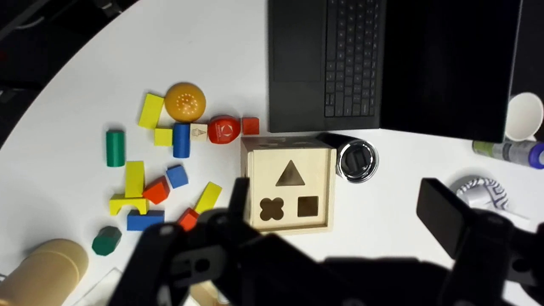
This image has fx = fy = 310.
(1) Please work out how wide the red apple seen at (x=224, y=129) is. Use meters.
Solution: 0.057 m.
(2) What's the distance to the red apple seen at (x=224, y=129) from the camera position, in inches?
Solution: 21.1 in.
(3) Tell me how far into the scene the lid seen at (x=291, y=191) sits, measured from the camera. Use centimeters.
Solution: 49.0 cm.
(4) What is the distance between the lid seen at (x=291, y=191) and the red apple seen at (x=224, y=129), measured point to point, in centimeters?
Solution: 15.9 cm.
